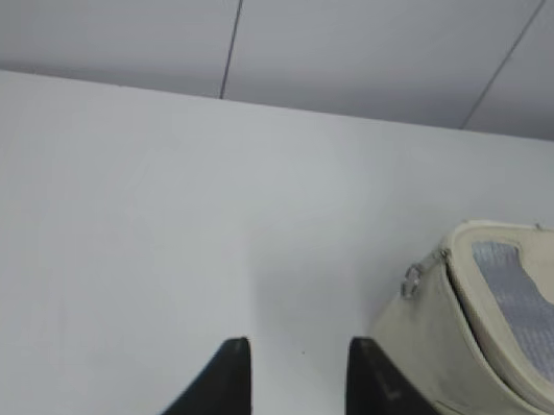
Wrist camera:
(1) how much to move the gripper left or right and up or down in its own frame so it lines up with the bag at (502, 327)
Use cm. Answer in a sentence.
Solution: It's 12.8 cm to the right and 9.3 cm down.
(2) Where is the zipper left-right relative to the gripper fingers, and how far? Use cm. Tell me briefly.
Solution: Something like 9.0 cm to the right.
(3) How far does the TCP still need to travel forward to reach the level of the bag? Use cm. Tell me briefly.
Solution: Roughly 17.8 cm ahead of the tips.
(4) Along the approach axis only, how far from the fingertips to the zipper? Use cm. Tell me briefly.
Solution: Approx. 24.4 cm.
